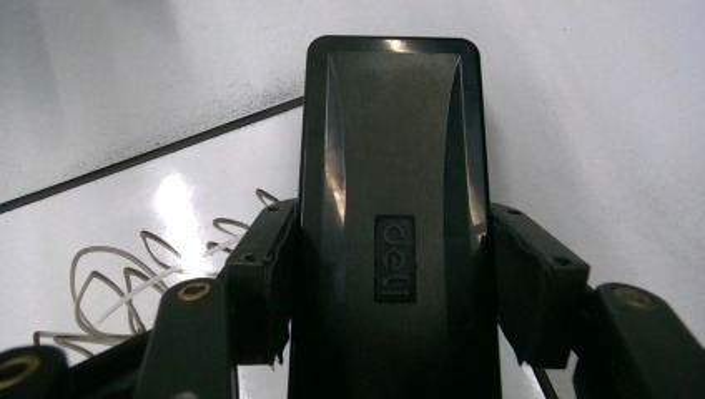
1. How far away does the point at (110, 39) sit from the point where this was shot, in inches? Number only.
5.5
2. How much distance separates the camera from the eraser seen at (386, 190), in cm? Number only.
8.1
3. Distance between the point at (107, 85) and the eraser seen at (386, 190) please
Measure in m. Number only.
0.122
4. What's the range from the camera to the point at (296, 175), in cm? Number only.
12.4
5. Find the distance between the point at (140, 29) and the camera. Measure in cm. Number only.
14.2
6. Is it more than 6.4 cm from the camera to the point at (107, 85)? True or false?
true
